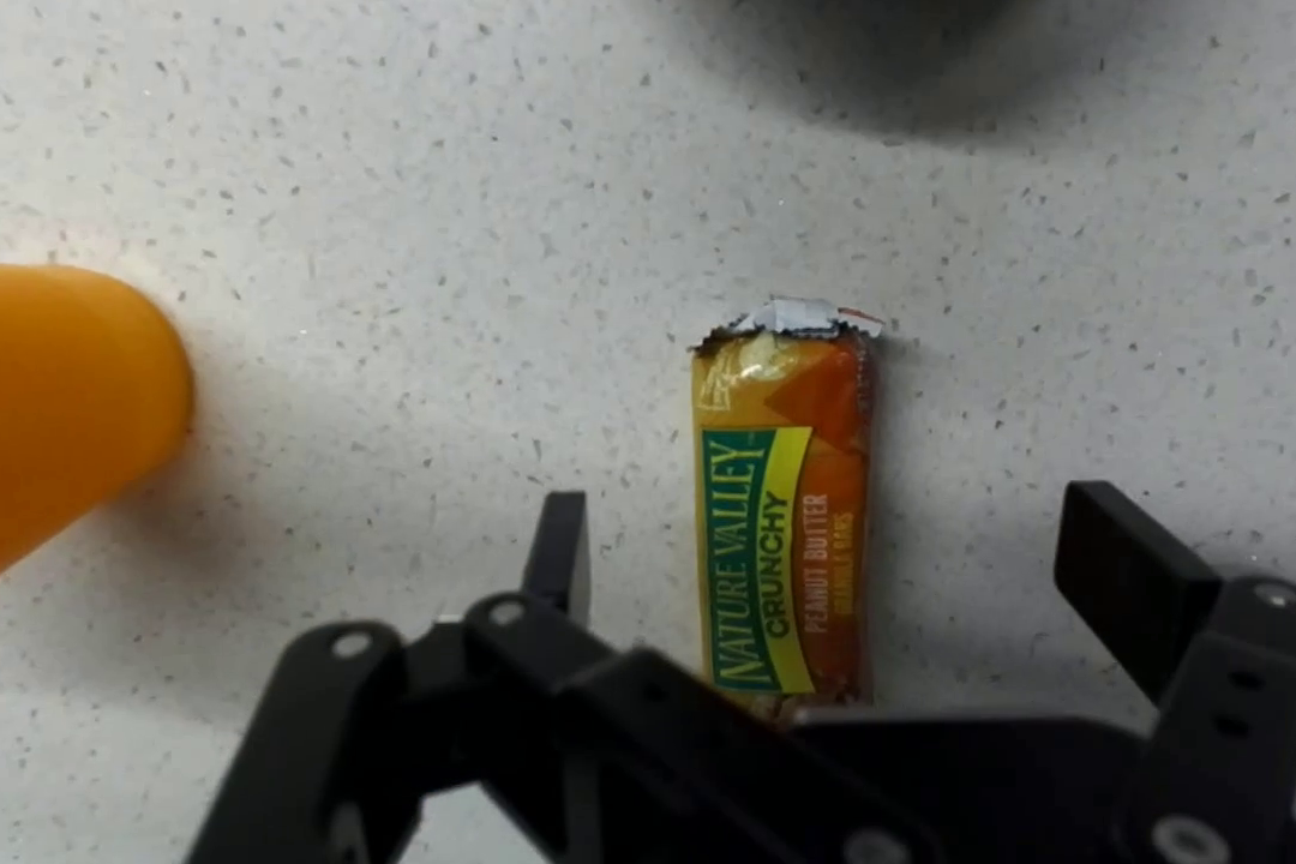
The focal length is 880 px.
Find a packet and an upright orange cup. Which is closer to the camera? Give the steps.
Packet: at (780, 504), depth ≈ 19.9 cm
Upright orange cup: at (17, 396), depth ≈ 16.9 cm
Depths: 16.9 < 19.9
Closer: upright orange cup
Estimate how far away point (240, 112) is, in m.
0.211
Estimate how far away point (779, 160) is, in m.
0.205
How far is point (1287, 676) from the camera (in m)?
0.090
